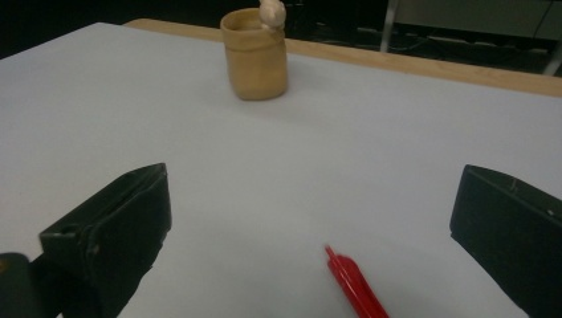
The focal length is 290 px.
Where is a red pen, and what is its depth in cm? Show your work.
Pixel: (354, 281)
Edge pixels: (342, 291), (363, 277)
Span in pixels = sqrt((363 - 342)^2 + (291 - 277)^2) = 25 px
Real span: about 1.5 cm
Distance from the camera = focal length * real span / span in pixels = 290 * 1.5 / 25 = 17.4 cm
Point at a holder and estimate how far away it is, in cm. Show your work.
Pixel: (256, 60)
Edge pixels: (227, 59), (286, 49)
Span in pixels = sqrt((286 - 227)^2 + (59 - 49)^2) = 60 px
Real span: about 6.5 cm
Distance from the camera = focal length * real span / span in pixels = 290 * 6.5 / 60 = 31.4 cm
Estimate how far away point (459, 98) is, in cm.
32.1
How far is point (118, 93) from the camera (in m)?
0.369
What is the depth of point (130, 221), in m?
0.066
